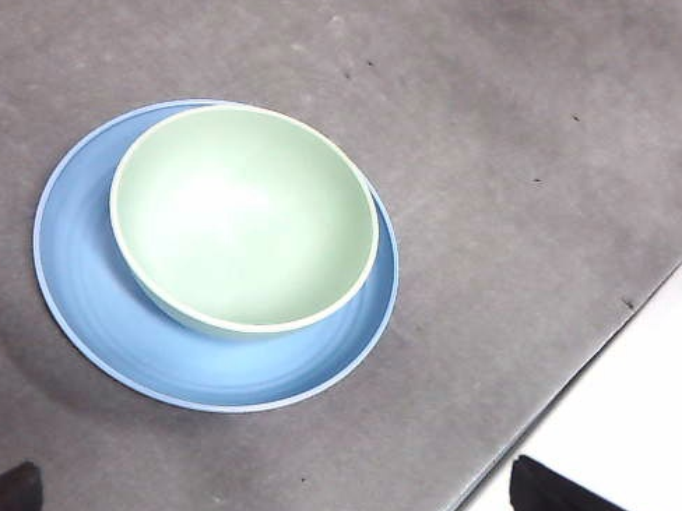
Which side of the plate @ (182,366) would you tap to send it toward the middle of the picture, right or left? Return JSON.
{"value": "left"}

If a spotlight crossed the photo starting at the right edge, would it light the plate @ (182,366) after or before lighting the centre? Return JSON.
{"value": "after"}

